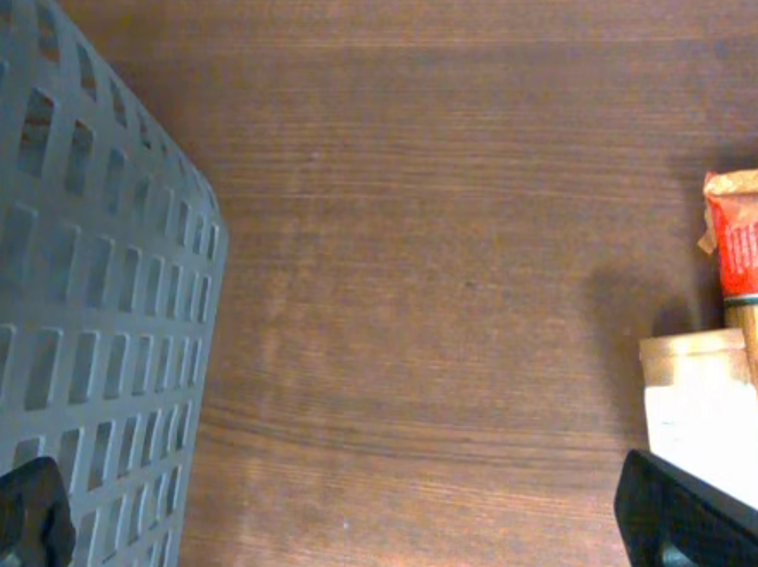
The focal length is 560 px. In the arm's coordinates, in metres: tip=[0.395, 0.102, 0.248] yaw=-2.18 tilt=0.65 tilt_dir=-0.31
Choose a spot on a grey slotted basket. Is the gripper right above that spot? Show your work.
Grey slotted basket: pixel (21, 347)
Where the gripper would land: (433, 409)
Error right in the picture ≈ -0.115 m
Error up in the picture ≈ 0.026 m
Picture right, in the arm's axes = (cos(yaw), sin(yaw)) = (cos(-2.18), sin(-2.18)) = (-0.572, -0.820)
Picture up, in the arm's axes = (-sin(yaw), cos(yaw)) = (0.820, -0.572)
Move = error right × picture right + error up × picture up = -0.115 × (-0.572, -0.820) + 0.026 × (0.820, -0.572) = (0.087, 0.079) m
New position = tip + move = (0.395, 0.102) + (0.087, 0.079) = (0.482, 0.181) m
Length of the move = √(0.087² + 0.079²) = 0.118 m
Lined up (within 0.02 m)? 0.118 ≥ 0.02, so no
